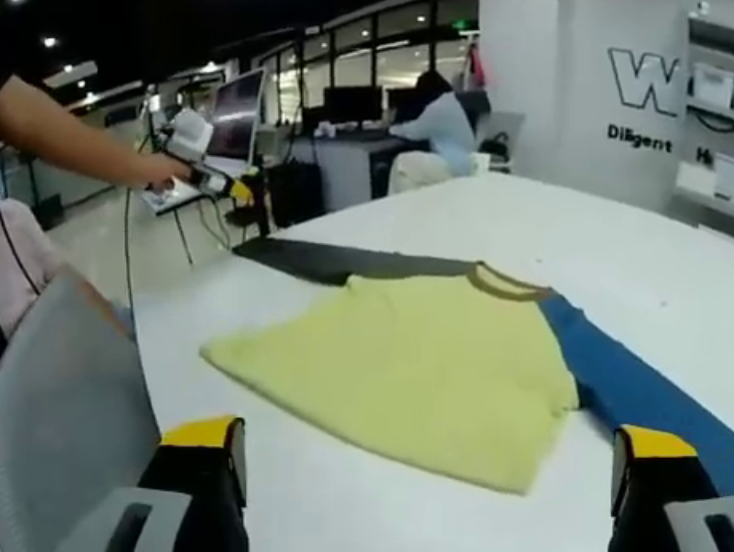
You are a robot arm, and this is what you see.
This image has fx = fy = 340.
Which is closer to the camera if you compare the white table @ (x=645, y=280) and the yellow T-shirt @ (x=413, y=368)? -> The yellow T-shirt is nearer the lens.
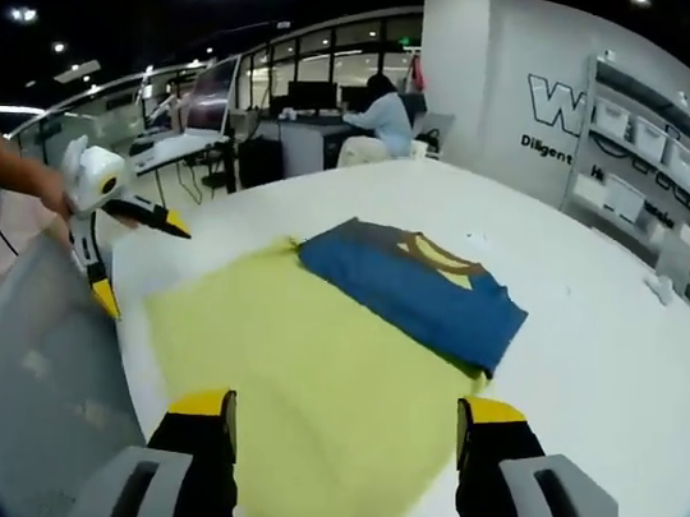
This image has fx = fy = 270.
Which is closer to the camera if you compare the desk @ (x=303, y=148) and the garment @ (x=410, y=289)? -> The garment is nearer the lens.
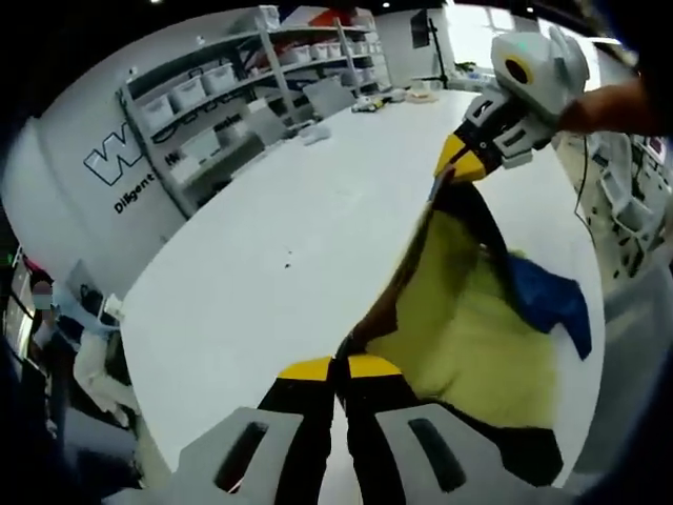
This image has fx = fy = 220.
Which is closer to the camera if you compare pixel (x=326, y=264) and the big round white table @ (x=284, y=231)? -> Pixel (x=326, y=264) is nearer the lens.
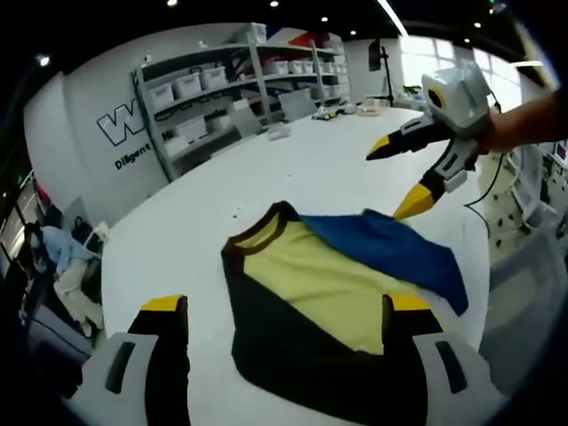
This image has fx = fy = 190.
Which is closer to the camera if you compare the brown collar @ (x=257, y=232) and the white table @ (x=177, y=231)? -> The brown collar is nearer the lens.
